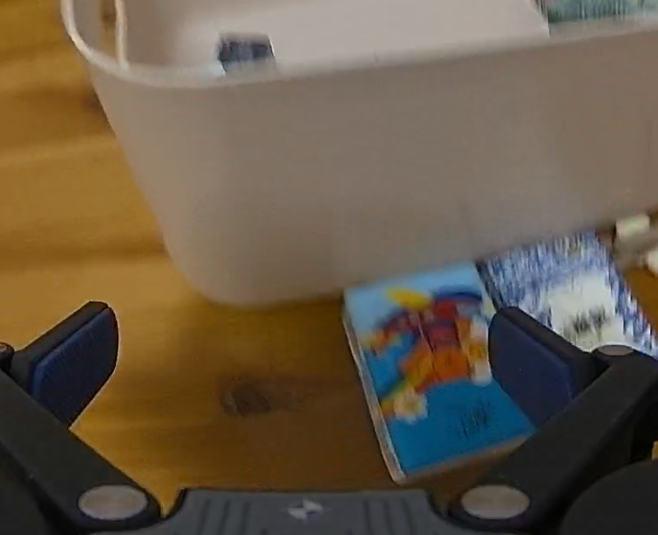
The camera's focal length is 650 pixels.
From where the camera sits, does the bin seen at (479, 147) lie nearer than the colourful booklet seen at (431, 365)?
yes
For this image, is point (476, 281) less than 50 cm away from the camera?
yes
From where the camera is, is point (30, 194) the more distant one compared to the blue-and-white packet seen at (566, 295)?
yes
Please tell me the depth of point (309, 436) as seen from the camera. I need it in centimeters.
Roughly 20.8 cm from the viewpoint.
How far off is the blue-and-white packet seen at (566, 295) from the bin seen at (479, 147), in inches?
roughly 2.8 in
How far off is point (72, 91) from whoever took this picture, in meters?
About 0.308 m.
